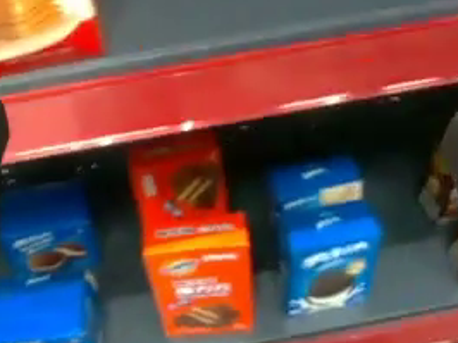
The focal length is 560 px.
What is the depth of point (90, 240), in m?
0.735
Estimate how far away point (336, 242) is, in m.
0.645
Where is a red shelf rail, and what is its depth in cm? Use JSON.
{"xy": [271, 81], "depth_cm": 35.7}
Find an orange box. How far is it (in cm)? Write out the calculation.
Pixel: (193, 252)
Edges: (150, 280), (252, 271)
Apparent span = sqrt((252 - 150)^2 + (280 - 271)^2) = 102 px
Physical span: about 11.7 cm
Distance = focal length * physical span / apparent span = 560 * 11.7 / 102 = 64.2 cm
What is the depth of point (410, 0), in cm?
36.0
